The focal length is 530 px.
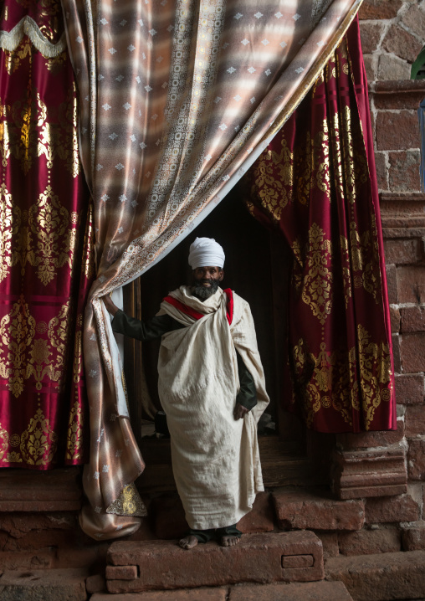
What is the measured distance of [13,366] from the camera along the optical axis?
2.78 m

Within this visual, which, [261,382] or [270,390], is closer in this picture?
[261,382]

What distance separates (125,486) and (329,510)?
107 cm

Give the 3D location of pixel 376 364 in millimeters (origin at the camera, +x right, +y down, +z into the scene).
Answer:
(851, 331, 2744)

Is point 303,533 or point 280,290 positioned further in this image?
point 280,290

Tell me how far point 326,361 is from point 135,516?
128cm

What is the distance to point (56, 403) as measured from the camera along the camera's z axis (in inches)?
107

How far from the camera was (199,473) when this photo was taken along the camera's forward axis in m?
2.56

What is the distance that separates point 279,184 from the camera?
9.72ft

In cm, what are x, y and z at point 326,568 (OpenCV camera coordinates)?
(58, 136, 270)

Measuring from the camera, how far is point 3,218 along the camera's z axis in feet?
9.38

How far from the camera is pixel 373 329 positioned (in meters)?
2.76

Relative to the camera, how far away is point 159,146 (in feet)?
9.59

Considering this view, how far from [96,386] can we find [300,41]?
2149mm

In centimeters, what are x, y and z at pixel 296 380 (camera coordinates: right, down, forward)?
(47, 44, 293)

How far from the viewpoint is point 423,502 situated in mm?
2879

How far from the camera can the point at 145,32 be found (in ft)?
9.87

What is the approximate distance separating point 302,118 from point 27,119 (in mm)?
1546

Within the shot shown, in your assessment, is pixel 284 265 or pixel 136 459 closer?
pixel 136 459

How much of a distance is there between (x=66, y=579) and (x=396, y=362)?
2030mm

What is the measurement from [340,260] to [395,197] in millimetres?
490
